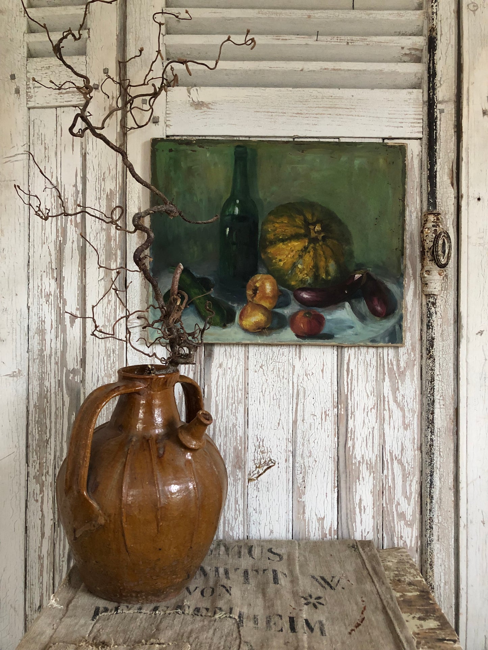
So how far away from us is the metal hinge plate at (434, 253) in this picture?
around 117.1 cm
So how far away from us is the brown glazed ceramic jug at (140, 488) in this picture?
around 93.2 cm
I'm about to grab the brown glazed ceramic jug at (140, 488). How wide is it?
around 25.0 cm
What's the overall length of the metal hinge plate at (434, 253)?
around 15.7 cm
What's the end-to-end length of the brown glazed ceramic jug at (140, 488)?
around 35.3 cm
